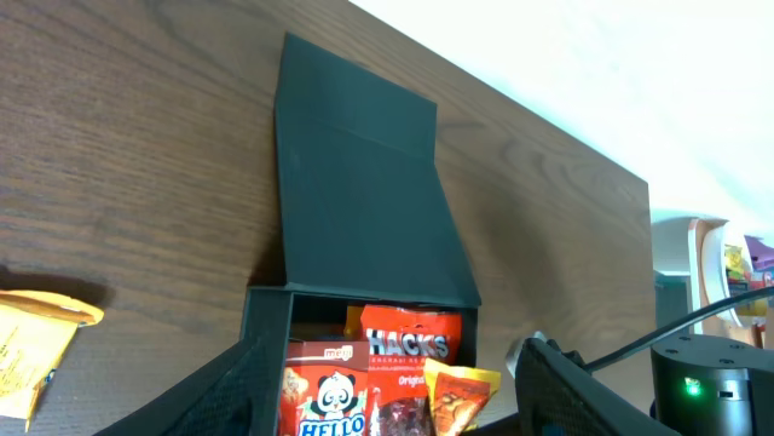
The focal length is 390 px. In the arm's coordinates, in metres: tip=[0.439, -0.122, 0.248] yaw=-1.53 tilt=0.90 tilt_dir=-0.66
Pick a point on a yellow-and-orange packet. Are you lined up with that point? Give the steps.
Yellow-and-orange packet: at (463, 386)
Going straight down, the gripper lands at: (172, 311)
Gap right in the picture: about 0.208 m
Gap up in the picture: about -0.062 m
Picture right, in the arm's axes = (cos(yaw), sin(yaw)) = (cos(-1.53), sin(-1.53)) = (0.041, -0.999)
Picture up, in the arm's axes = (-sin(yaw), cos(yaw)) = (0.999, 0.041)
Move = gap right * picture right + gap up * picture up = 0.208 * (0.041, -0.999) + (-0.062) * (0.999, 0.041) = (-0.053, -0.210) m
Target = tip + move = (0.439, -0.122) + (-0.053, -0.210) = (0.386, -0.332) m
Length of the move = sqrt((-0.053)^2 + (-0.210)^2) = 0.217 m
Lined up (within 0.02 m)? 0.217 >= 0.02, so no
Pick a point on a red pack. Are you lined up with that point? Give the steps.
Red pack: at (323, 397)
Going straight down, the gripper lands at: (172, 311)
Gap right in the picture: about 0.084 m
Gap up in the picture: about -0.056 m
Picture right, in the arm's axes = (cos(yaw), sin(yaw)) = (cos(-1.53), sin(-1.53)) = (0.041, -0.999)
Picture up, in the arm's axes = (-sin(yaw), cos(yaw)) = (0.999, 0.041)
Move = gap right * picture right + gap up * picture up = 0.084 * (0.041, -0.999) + (-0.056) * (0.999, 0.041) = (-0.052, -0.086) m
Target = tip + move = (0.439, -0.122) + (-0.052, -0.086) = (0.387, -0.208) m
Length of the move = sqrt((-0.052)^2 + (-0.086)^2) = 0.100 m
Lined up (within 0.02 m)? 0.100 >= 0.02, so no
